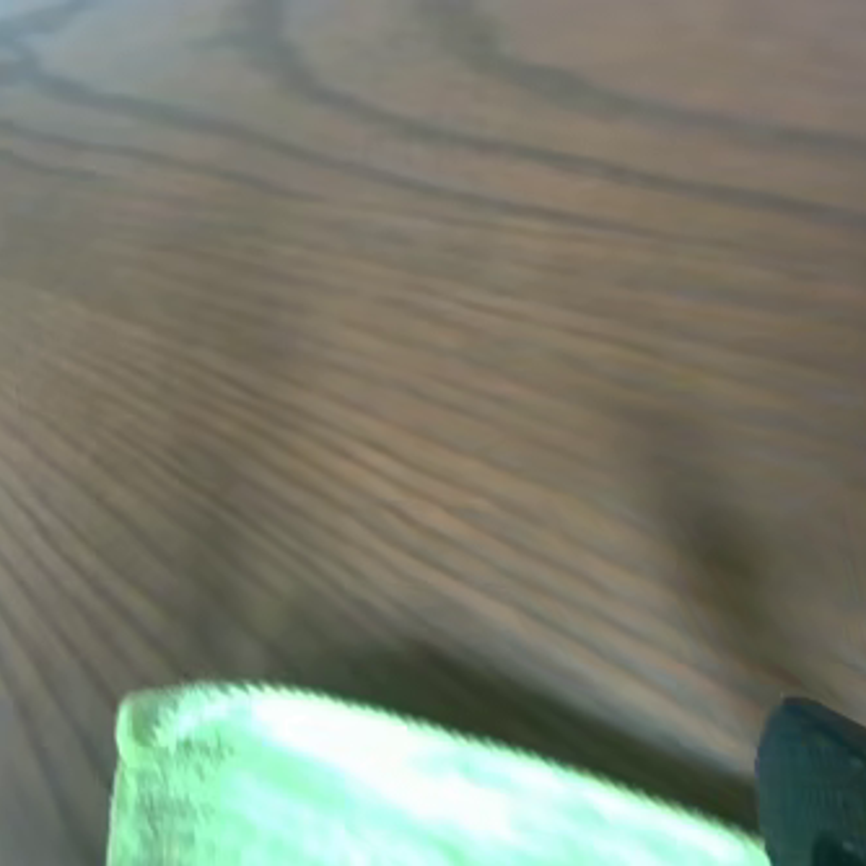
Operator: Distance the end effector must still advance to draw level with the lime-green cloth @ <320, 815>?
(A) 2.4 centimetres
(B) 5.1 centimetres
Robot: (B) 5.1 centimetres
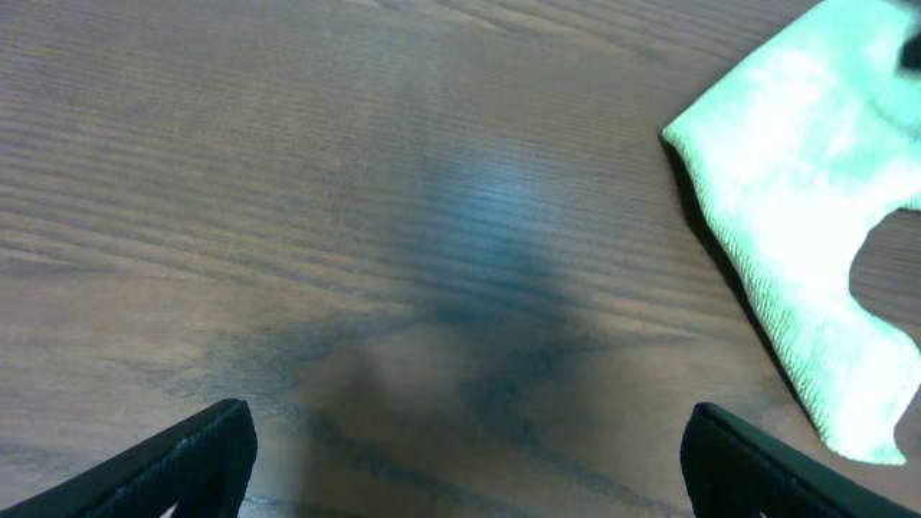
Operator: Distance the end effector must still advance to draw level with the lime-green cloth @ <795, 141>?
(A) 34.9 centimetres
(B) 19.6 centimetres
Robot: (B) 19.6 centimetres
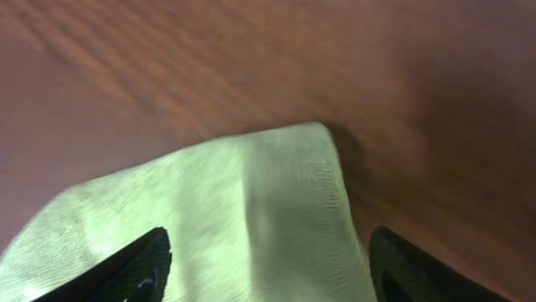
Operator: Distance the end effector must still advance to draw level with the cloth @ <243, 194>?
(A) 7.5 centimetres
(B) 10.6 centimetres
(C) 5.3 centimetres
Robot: (A) 7.5 centimetres
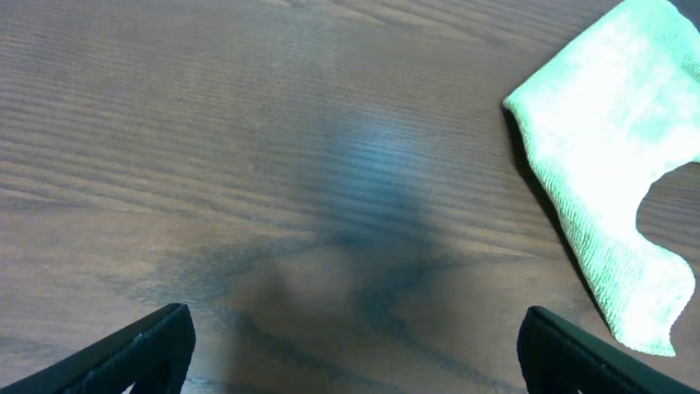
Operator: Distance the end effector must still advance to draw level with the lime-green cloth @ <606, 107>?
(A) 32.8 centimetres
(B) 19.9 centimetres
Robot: (B) 19.9 centimetres
